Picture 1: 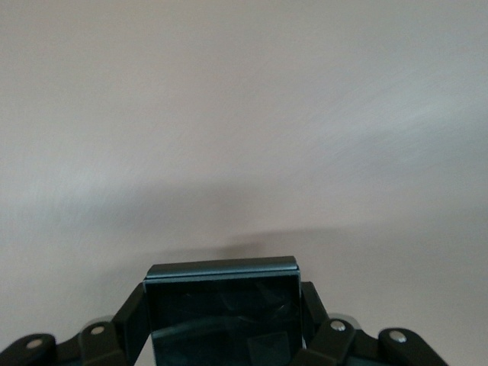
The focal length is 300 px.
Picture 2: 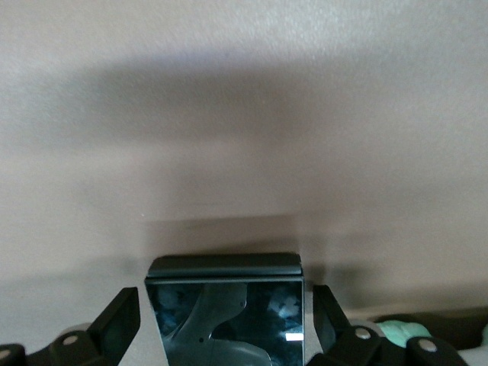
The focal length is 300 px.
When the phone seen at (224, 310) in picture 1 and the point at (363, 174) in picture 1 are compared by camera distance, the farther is the point at (363, 174) in picture 1.
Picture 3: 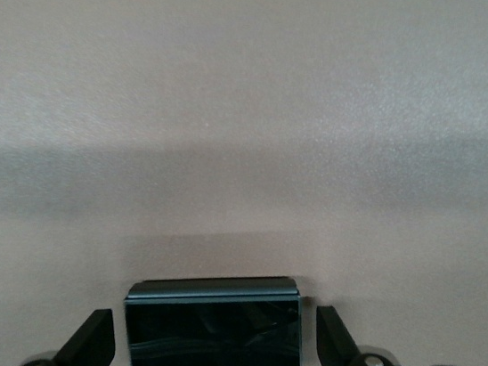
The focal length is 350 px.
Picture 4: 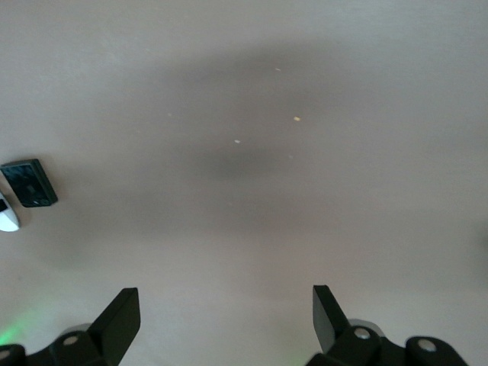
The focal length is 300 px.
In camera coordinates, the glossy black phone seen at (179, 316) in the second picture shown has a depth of 0.139 metres.
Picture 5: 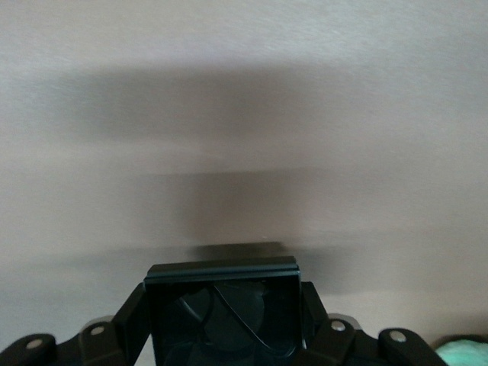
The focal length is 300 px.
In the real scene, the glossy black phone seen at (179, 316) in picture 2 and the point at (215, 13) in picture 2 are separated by 0.130 metres, point to point.
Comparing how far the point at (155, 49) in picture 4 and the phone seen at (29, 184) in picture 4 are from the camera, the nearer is the point at (155, 49) in picture 4.
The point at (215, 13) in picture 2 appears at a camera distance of 0.105 metres.
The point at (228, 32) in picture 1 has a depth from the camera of 0.200 metres.
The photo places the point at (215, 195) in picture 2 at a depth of 0.131 metres.
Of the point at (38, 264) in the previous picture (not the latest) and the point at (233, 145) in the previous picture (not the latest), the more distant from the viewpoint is the point at (38, 264) in the previous picture (not the latest).
